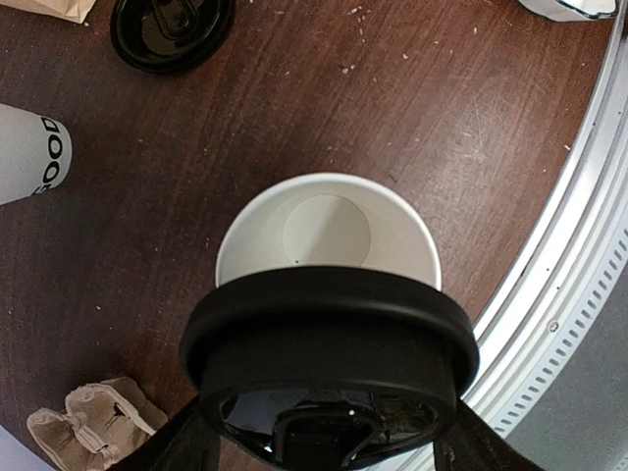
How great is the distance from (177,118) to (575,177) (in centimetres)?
31.9

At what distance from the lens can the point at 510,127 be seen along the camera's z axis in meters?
0.211

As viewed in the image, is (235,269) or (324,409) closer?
(324,409)

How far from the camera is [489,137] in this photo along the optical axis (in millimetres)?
213

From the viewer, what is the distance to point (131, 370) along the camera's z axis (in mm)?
259

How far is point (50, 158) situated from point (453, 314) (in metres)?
0.277

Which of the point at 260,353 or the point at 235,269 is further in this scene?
the point at 235,269

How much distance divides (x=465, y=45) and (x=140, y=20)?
24.0 centimetres

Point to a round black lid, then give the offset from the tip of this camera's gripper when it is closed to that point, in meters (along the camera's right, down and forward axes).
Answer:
(329, 329), offset (0.000, -0.037, -0.031)

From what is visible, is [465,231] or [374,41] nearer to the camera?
[374,41]

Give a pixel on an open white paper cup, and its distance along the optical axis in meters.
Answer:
[327,228], 0.205 meters

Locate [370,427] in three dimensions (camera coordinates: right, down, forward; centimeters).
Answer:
(1.2, 4.7, 7.6)

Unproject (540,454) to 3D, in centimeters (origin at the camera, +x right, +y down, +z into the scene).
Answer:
(26.2, 25.2, 28.3)

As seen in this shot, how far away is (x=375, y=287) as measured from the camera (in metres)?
0.062

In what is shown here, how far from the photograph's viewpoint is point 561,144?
0.212 m

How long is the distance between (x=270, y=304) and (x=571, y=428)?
16.81 inches

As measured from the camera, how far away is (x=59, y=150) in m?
0.197

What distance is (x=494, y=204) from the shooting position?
0.224m

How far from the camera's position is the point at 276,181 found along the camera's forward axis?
0.222 m
